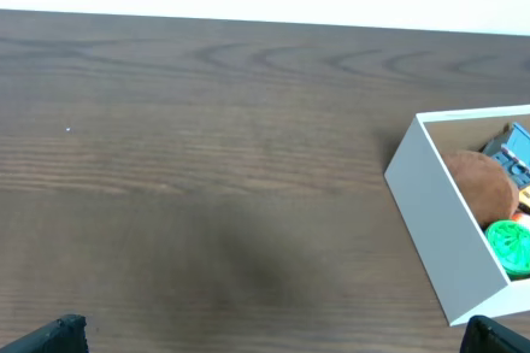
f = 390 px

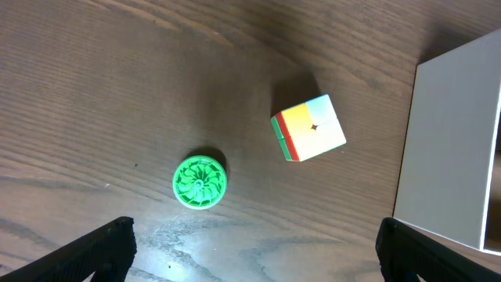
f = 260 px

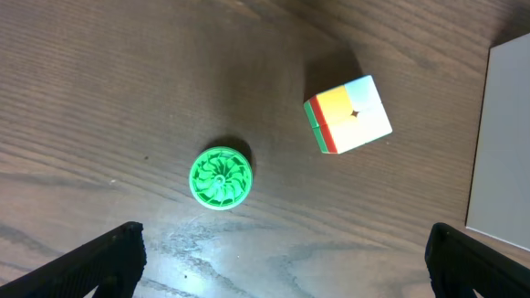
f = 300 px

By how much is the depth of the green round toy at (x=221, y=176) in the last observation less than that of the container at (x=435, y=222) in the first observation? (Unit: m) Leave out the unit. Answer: 0.137
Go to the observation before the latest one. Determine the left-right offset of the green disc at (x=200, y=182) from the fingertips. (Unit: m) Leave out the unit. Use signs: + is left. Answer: 0.049
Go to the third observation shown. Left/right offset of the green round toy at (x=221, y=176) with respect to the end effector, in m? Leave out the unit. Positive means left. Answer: 0.048
